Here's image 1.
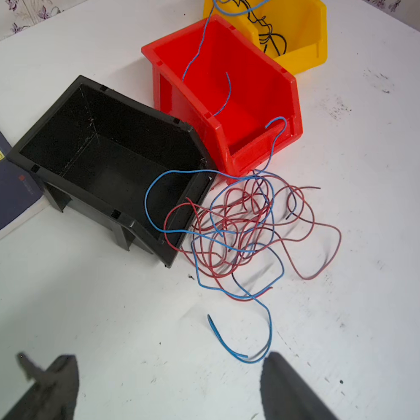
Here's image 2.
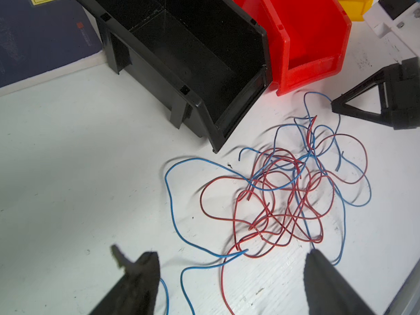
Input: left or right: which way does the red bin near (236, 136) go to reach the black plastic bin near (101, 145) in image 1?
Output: left
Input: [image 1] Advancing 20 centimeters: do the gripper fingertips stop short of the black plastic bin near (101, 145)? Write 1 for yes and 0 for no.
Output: 1
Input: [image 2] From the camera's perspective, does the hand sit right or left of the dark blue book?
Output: right
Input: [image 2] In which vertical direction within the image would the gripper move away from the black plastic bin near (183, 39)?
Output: down
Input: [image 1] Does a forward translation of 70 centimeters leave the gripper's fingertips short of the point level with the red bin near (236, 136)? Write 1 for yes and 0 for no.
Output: 0
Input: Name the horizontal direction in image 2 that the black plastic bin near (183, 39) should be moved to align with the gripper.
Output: right
